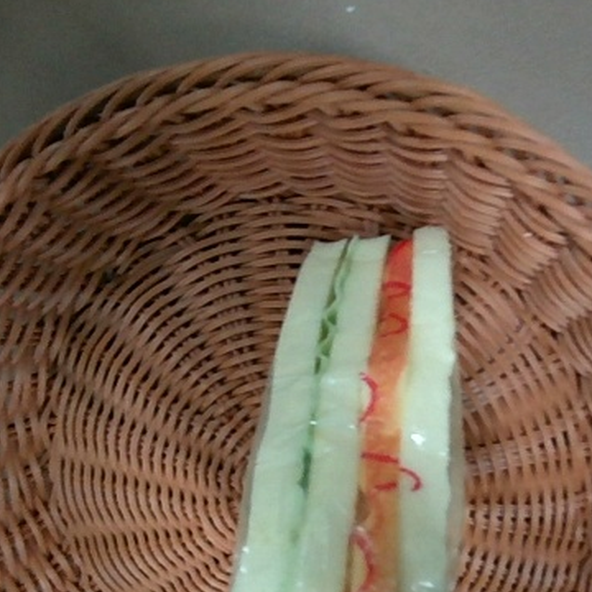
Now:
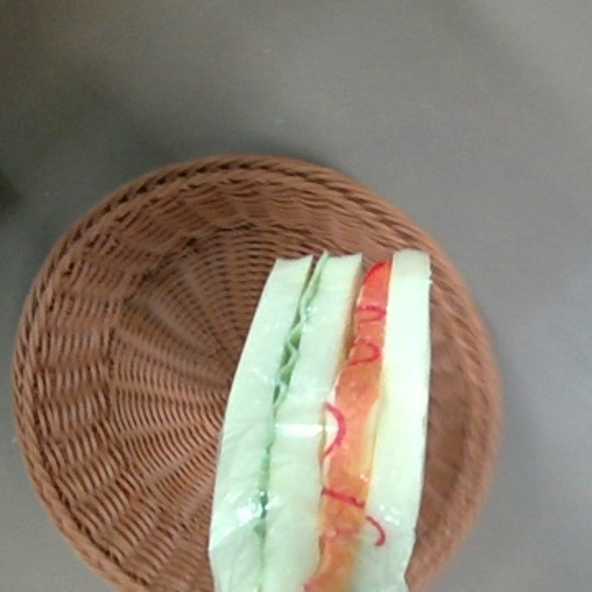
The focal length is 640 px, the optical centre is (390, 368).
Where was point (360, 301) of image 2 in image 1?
moved
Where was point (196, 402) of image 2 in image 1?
[190, 489]
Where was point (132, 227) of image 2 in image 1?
[75, 191]
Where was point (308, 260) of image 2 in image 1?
moved
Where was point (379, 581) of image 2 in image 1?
moved
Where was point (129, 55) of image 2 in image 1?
out of view
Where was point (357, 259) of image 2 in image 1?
moved
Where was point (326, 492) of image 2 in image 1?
moved
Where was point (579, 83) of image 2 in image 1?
out of view
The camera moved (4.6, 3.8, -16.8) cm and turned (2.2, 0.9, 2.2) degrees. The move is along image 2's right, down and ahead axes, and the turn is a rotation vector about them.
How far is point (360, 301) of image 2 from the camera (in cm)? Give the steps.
In image 1: it moved, so can't triangulate
Depth by eye ≈ 17.5 cm
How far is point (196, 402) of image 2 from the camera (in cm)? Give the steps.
In image 1: (190, 489)
Lens distortion: small
Corrected for the turn = (190, 489) rotated by (-2.2, -0.9, -2.2) degrees = (183, 523)
Disparity in y = 523 - 402 = 121 px
Pixels from centre = 523 - 368 = 155 px
Depth = (focal length * move down - pixels from centre * move ahead) / disparity = (640 * 3.8 - 155 * (-16.8)) / 121 = (2432 - (-2604)) / 121 = 5036 / 121 = 41.6 cm
